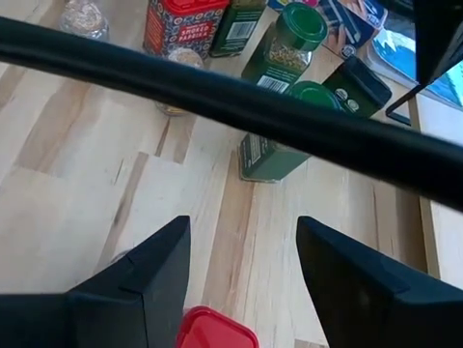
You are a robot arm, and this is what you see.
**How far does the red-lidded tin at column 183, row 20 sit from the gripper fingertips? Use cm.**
~23.3 cm.

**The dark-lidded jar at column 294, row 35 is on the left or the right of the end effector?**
Right.

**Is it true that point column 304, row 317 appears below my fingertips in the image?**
Yes.

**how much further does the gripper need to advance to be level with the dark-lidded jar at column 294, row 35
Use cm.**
~18.7 cm.

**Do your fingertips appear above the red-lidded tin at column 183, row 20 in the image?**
No.

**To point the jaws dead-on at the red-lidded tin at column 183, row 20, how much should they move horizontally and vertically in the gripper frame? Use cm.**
Left 4.1 cm, up 8.8 cm.

